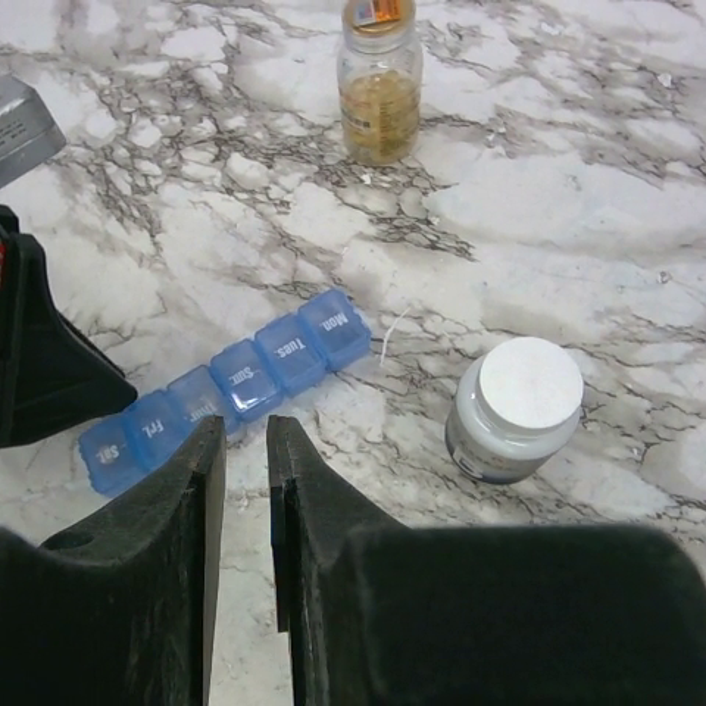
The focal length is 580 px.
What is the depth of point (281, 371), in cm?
31.4
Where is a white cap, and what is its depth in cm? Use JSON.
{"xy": [530, 383], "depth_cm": 22.4}
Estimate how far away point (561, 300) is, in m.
0.326
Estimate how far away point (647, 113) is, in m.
0.366
